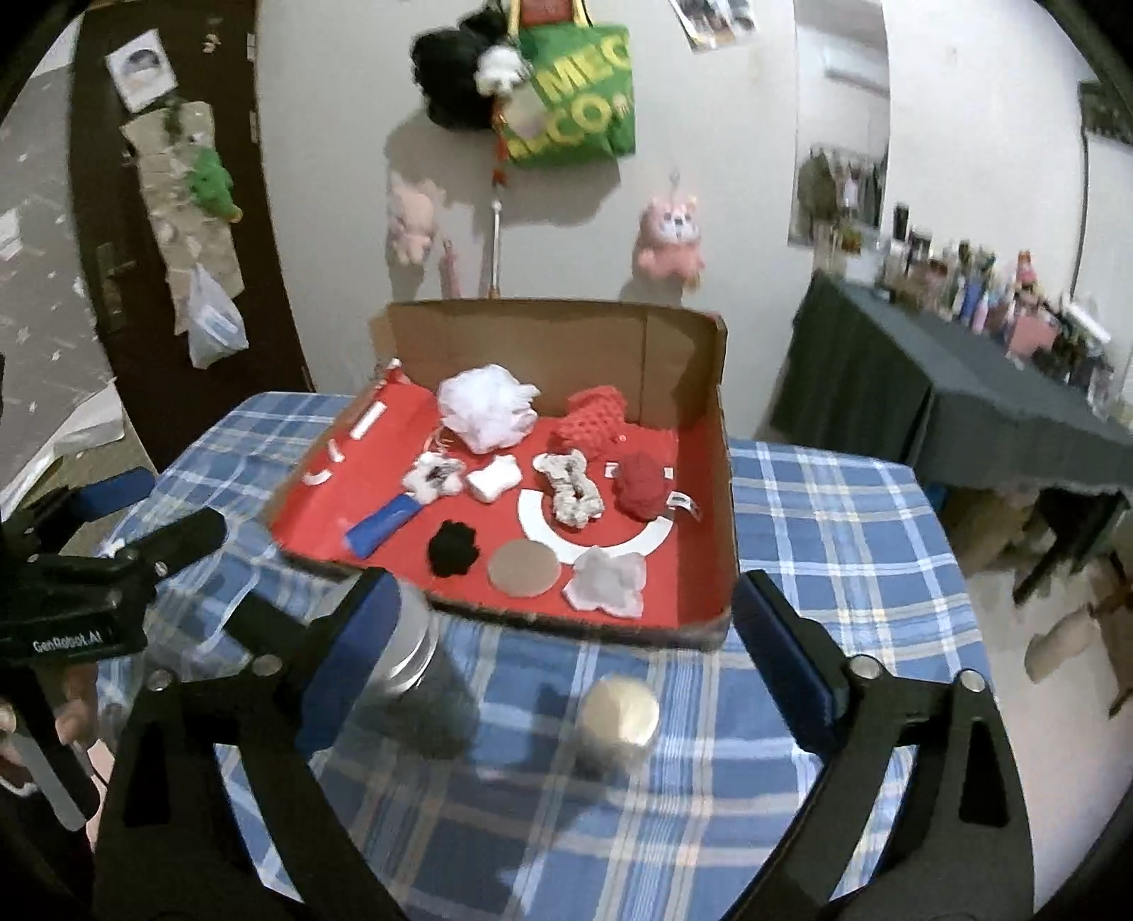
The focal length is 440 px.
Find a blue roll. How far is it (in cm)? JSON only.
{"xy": [379, 528], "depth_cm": 34.8}
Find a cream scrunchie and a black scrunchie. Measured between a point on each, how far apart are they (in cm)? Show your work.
Cream scrunchie: pixel (571, 489), depth ≈ 36.9 cm
Black scrunchie: pixel (454, 550), depth ≈ 31.0 cm
Gap in the image plane ≈ 9.6 cm
Depth gap = 36.9 − 31.0 = 5.9 cm
Straight-line distance = √(gap in the image plane² + depth gap²) = √(9.6² + 5.9²) = 11.3 cm
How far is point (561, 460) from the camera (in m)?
0.39
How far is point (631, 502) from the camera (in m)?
0.36
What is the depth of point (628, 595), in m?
0.30
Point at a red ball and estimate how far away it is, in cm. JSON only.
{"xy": [641, 486], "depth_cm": 36.3}
